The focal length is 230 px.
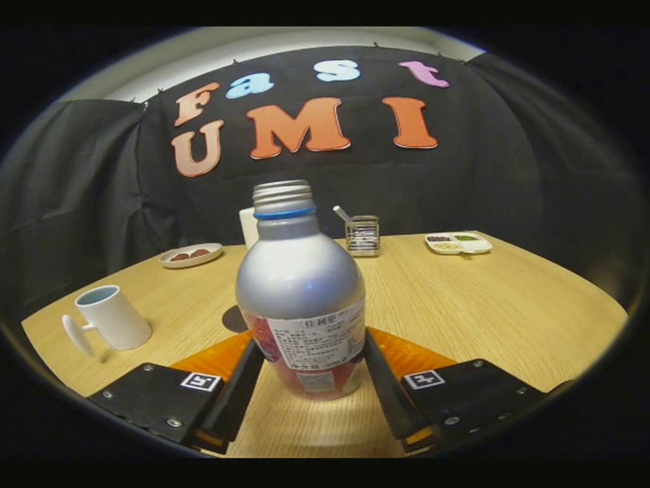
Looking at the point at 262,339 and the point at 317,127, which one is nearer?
the point at 262,339

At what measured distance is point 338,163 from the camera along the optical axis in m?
0.790

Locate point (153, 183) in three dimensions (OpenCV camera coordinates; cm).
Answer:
(-74.8, -32.2, 78.1)

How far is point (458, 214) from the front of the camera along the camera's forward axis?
2.626 feet

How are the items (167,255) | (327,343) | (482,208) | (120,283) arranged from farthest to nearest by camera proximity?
(482,208) > (167,255) > (120,283) > (327,343)

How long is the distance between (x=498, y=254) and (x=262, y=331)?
582mm

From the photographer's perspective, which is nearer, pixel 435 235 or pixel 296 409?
pixel 296 409

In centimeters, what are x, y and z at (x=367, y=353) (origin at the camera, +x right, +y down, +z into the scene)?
(2.7, 7.5, 12.3)

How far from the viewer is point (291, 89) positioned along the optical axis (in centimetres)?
70.5

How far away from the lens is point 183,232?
0.925m

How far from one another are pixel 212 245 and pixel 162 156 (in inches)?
23.01

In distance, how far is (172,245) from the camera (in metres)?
0.868

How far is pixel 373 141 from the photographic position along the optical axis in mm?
751

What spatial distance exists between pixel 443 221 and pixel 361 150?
1.433ft

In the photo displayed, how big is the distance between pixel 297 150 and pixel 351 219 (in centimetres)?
45.7

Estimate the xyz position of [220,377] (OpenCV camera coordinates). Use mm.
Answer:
(-42, 63, 73)

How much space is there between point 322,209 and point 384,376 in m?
0.791

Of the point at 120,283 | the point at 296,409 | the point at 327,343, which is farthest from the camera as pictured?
the point at 120,283

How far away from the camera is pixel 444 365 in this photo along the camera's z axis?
8.8cm

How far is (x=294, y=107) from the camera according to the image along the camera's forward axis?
73.1 cm

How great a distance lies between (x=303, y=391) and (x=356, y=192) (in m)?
0.779

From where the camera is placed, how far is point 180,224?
0.914m

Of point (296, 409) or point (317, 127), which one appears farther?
point (317, 127)
